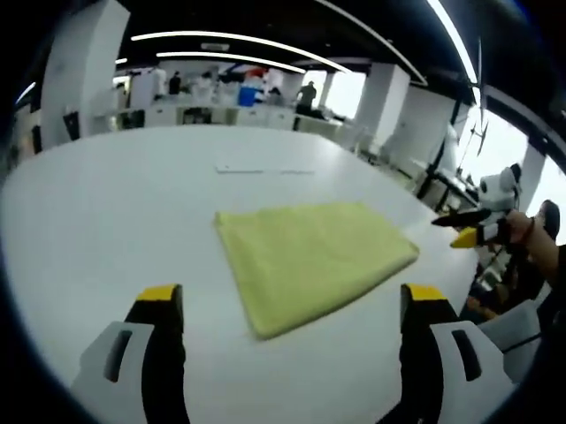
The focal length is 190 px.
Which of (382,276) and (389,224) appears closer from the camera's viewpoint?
(382,276)

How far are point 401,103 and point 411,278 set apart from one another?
492.7 centimetres

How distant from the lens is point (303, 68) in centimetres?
557.7

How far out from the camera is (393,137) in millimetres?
3854

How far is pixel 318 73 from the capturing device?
522.7 cm

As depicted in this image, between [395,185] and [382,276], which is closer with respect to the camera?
[382,276]

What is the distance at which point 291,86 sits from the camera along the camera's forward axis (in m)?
5.554

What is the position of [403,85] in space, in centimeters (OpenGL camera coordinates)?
(279.0, 303.5, -324.0)

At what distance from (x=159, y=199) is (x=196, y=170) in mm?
155

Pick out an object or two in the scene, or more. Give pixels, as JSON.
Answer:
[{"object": "white table", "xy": [106, 203]}]

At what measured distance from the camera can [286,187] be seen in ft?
1.530

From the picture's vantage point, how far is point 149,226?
9.81 inches

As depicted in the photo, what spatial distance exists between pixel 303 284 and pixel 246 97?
2.478 meters

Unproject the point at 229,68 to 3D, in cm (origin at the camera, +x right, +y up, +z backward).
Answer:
(-205.8, 477.5, -484.3)

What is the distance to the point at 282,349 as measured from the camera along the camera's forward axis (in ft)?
0.527

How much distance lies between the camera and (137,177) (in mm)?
353

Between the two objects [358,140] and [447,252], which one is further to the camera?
[358,140]

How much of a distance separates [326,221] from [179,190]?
0.319 m
